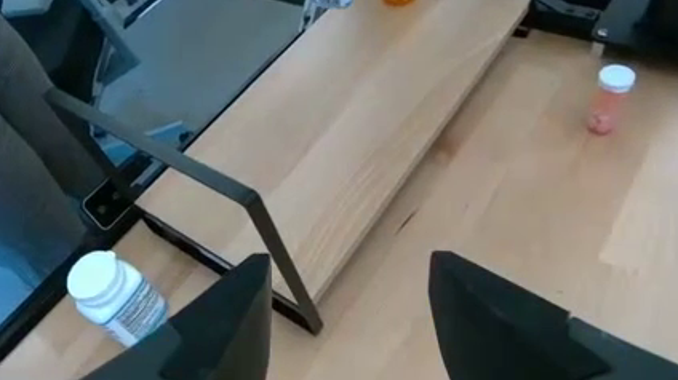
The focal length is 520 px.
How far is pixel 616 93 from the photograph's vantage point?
44.3cm

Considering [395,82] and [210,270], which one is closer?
[210,270]

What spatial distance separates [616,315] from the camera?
0.38 meters

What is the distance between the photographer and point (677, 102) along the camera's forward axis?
0.49 meters

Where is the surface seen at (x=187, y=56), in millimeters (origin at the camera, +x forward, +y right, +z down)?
(2125, -633, -558)

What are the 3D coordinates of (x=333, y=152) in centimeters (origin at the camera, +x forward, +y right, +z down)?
(46.2, -0.6, -3.4)

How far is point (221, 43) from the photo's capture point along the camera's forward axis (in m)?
2.14

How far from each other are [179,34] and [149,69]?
23.8cm

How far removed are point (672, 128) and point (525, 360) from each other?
0.49m

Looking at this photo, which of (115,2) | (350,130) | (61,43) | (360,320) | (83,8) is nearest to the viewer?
(360,320)

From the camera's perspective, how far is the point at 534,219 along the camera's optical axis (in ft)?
1.45

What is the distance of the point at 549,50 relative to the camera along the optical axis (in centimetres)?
56.4

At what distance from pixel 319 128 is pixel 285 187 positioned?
0.07m

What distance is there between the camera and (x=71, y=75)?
1.10 metres

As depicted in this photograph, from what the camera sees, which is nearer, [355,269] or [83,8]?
[355,269]

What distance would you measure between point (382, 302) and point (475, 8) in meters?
0.33

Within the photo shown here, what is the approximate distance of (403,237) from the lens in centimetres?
45.1

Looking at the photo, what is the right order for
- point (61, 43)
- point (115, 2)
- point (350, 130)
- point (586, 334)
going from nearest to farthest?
point (586, 334), point (350, 130), point (61, 43), point (115, 2)

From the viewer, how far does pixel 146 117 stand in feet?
6.31

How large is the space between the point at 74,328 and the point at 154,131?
1.37 meters

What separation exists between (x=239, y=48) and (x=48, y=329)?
1799 millimetres

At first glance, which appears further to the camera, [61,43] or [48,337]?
[61,43]

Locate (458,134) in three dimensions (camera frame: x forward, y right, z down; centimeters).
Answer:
(51.1, 11.5, -5.4)
